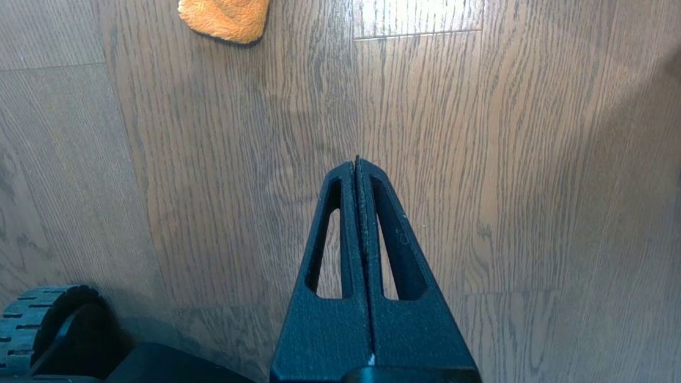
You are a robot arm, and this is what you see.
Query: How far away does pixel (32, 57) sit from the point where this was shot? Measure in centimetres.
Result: approximately 37.9 cm
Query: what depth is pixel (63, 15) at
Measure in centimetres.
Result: approximately 36.7 cm
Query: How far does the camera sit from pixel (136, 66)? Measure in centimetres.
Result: approximately 38.7 cm
